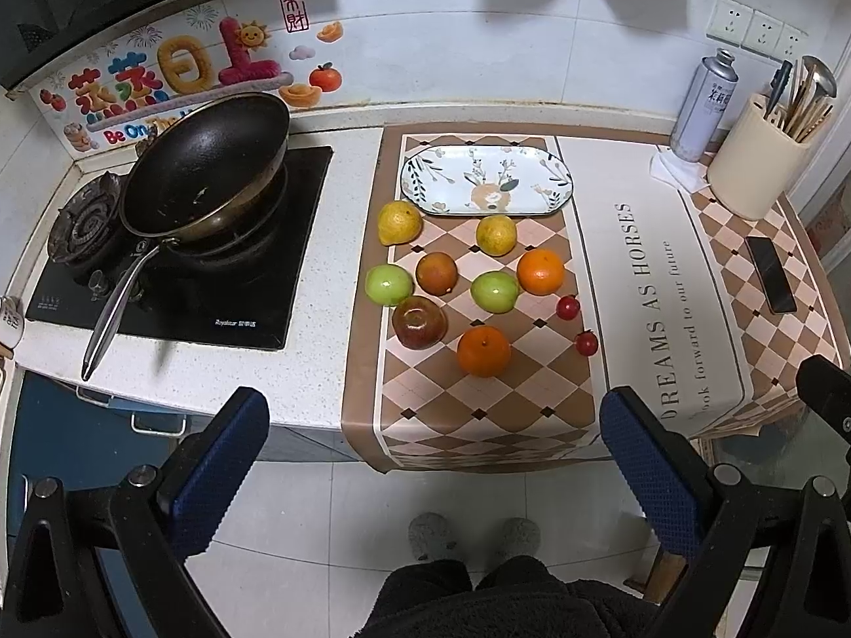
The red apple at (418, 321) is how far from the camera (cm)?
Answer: 47.0 centimetres
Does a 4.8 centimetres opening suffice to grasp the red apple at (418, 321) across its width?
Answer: No
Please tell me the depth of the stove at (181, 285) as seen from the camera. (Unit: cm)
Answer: 56.4 centimetres
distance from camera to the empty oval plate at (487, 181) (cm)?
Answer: 64.7 centimetres
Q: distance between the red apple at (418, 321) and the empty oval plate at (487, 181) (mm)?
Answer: 292 millimetres
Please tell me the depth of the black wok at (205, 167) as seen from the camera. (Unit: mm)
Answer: 618 millimetres
